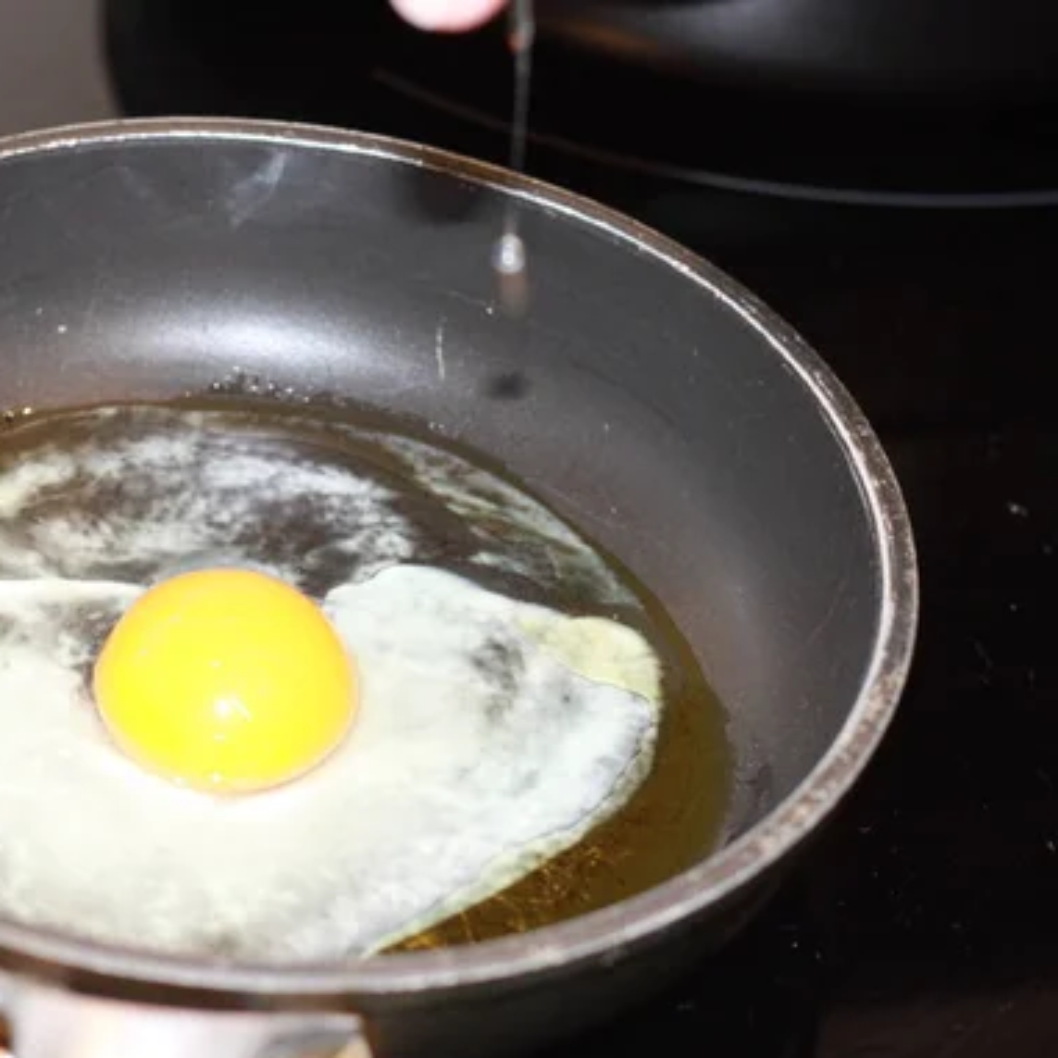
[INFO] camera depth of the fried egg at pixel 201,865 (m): 0.44
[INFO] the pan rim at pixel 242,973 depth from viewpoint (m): 0.37
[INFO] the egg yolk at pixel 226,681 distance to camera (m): 0.45
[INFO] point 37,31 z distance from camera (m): 0.60
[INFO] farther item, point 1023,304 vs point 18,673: point 1023,304
